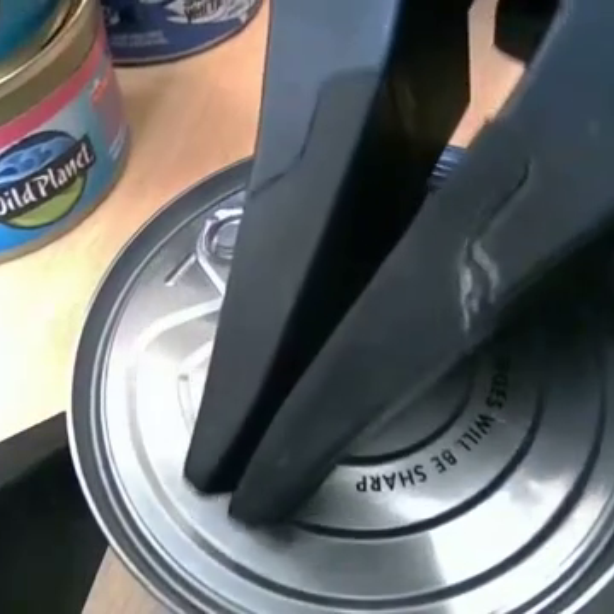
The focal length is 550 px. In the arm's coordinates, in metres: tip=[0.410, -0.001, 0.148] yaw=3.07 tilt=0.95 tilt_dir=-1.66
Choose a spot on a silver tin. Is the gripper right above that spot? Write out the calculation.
Silver tin: pixel (386, 444)
Where the gripper would land: (355, 408)
Error right in the picture ≈ 0.000 m
Error up in the picture ≈ -0.019 m
Picture right, in the arm's axes = (cos(yaw), sin(yaw)) = (cos(3.07), sin(3.07)) = (-0.997, 0.072)
Picture up, in the arm's axes = (-sin(yaw), cos(yaw)) = (-0.072, -0.997)
Move = error right × picture right + error up × picture up = 0.000 × (-0.997, 0.072) + (-0.019) × (-0.072, -0.997) = (0.001, 0.019) m
New position = tip + move = (0.410, -0.001) + (0.001, 0.019) = (0.411, 0.018) m
Distance to move = √(0.001² + 0.019²) = 0.019 m
Lined up (within 0.02 m)? 0.019 < 0.02, so yes
